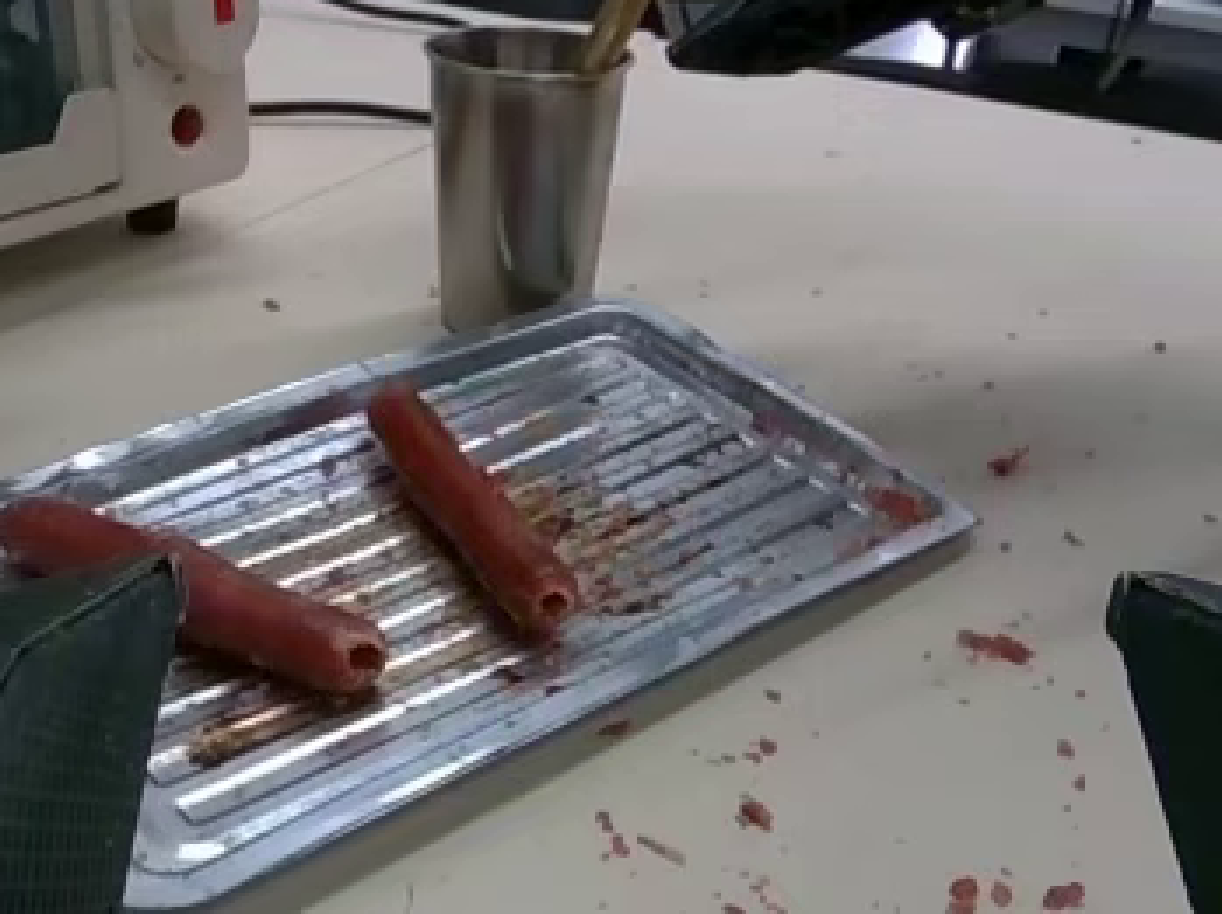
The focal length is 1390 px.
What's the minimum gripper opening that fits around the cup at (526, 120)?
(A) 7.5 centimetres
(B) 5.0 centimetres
(B) 5.0 centimetres
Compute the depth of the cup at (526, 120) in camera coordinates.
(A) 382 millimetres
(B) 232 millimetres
(A) 382 millimetres
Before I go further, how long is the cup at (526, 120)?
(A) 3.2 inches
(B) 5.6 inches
(A) 3.2 inches
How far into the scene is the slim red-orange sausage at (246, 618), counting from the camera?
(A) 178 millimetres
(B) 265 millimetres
(B) 265 millimetres
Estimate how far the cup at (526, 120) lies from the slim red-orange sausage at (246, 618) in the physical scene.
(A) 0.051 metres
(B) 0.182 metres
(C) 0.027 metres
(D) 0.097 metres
(B) 0.182 metres
